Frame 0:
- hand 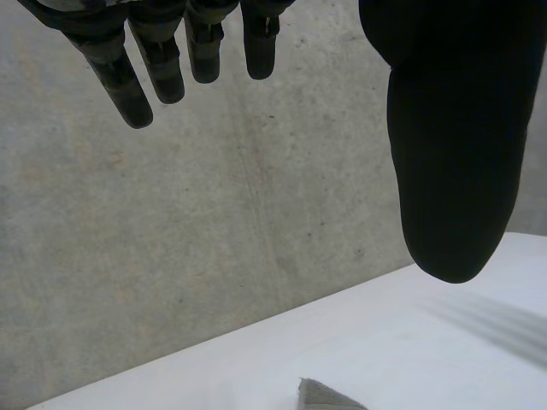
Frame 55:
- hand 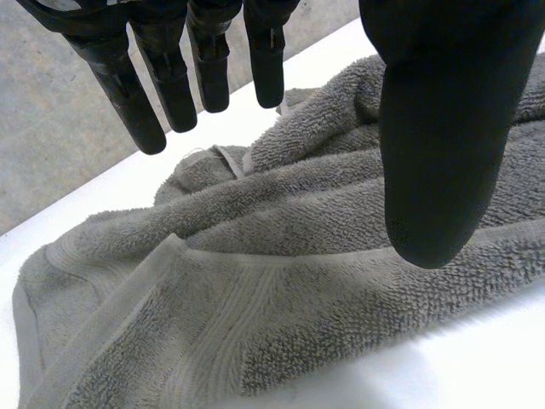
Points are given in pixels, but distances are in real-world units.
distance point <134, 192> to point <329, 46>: 453 millimeters
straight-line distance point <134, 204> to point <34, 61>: 295 millimeters
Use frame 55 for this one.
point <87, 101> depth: 562 millimeters
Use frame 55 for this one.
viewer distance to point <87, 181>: 603 millimeters
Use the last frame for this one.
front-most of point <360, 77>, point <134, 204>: point <360, 77>
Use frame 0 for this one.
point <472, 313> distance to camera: 558 millimeters
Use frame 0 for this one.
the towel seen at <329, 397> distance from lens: 452 millimeters
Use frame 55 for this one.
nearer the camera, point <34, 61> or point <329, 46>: point <34, 61>
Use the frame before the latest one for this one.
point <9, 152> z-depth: 591 millimeters
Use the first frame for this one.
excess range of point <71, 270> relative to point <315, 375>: 124 millimeters
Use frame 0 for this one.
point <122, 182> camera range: 647 millimeters
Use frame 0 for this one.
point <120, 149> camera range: 643 millimeters
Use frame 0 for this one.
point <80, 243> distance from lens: 632 millimeters
